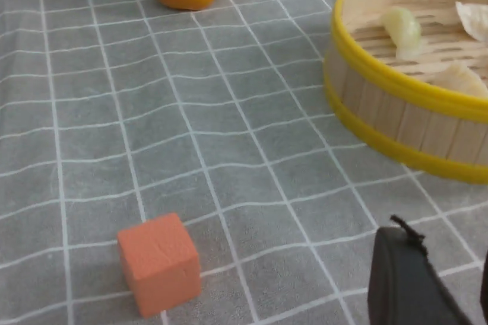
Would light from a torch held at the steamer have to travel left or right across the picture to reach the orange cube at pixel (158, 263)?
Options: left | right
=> left
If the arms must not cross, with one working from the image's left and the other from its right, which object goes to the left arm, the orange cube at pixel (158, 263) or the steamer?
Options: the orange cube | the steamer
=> the orange cube
